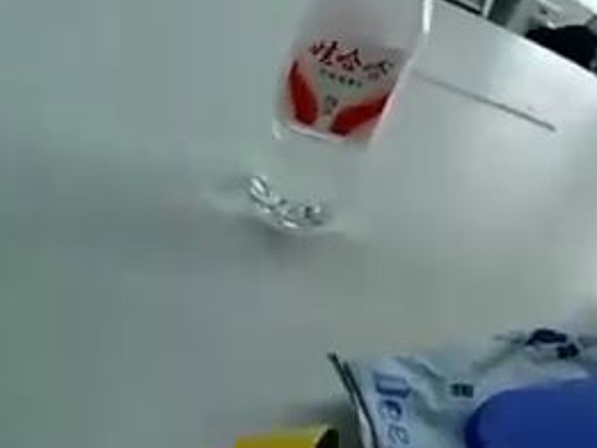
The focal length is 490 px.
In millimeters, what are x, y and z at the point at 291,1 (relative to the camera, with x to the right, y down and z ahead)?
(-26, -286, 590)

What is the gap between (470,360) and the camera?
0.647 ft

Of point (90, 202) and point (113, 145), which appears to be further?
point (113, 145)

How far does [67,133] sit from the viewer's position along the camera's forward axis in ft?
0.862

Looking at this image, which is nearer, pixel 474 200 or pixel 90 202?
pixel 90 202

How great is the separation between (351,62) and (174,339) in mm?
133

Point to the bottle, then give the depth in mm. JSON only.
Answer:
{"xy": [341, 65], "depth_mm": 196}

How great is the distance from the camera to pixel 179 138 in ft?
0.960

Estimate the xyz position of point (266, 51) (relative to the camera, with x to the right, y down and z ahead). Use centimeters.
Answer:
(-3.7, -15.7, 43.3)

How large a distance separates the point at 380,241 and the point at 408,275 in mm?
27

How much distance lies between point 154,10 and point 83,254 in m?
0.321

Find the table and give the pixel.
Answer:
(30,236)

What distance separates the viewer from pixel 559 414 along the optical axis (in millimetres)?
176

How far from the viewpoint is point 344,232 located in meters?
0.271

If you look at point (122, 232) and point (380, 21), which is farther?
point (122, 232)

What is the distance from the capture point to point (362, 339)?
0.704 ft

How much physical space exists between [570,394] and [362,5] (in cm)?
19.6

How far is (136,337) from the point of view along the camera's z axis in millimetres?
184

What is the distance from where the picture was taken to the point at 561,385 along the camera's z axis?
191 mm
